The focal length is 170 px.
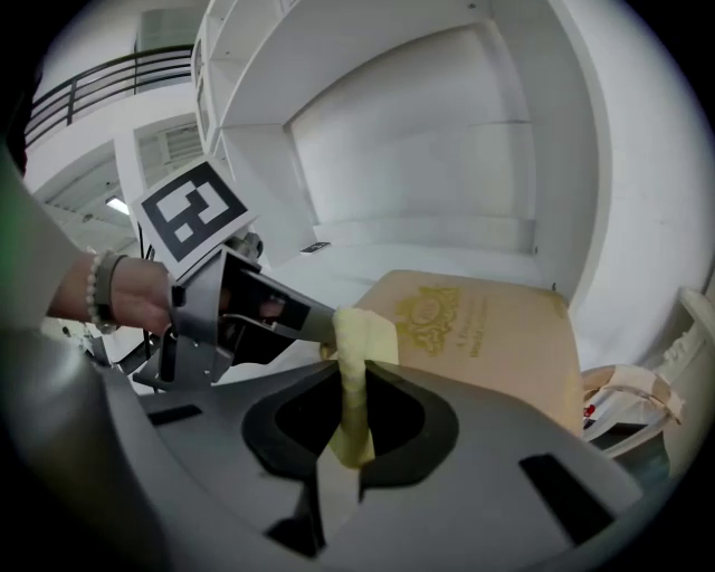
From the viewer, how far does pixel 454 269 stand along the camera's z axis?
0.275 m

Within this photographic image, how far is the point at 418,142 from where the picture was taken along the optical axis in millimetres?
314

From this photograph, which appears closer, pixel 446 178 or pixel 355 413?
pixel 355 413

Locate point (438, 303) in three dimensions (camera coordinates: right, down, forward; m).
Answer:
(0.084, 0.024, 0.164)

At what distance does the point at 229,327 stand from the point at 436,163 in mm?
468

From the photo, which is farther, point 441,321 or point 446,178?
point 446,178

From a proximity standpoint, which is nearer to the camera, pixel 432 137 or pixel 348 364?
pixel 348 364

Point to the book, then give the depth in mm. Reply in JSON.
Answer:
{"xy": [493, 331], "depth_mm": 117}

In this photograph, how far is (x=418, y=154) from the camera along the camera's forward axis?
330 mm

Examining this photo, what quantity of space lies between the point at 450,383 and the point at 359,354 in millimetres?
51

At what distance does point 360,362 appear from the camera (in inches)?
3.57

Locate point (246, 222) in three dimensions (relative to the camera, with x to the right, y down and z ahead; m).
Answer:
(-0.065, -0.033, 0.085)

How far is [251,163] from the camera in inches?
16.85

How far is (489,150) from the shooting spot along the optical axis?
0.768ft

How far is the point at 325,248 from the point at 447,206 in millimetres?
412

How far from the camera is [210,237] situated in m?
0.072

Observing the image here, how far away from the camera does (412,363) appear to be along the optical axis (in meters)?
0.117

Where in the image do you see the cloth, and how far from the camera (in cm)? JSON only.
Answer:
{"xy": [355, 380], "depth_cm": 8.7}

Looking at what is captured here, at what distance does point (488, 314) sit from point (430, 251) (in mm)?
249
